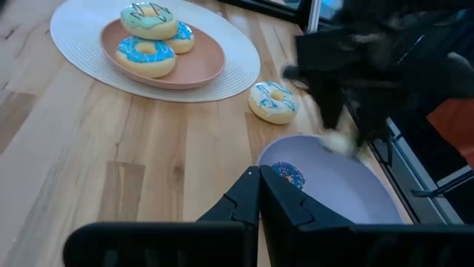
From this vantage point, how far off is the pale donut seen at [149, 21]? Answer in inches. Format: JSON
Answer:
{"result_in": 13.7}
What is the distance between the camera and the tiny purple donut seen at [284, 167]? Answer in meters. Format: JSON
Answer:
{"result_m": 0.301}
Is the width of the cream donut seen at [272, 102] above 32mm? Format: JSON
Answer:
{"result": true}
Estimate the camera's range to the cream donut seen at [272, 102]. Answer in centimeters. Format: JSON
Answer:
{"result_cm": 36.9}
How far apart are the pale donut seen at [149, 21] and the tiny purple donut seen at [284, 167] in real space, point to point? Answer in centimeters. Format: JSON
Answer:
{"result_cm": 28.3}
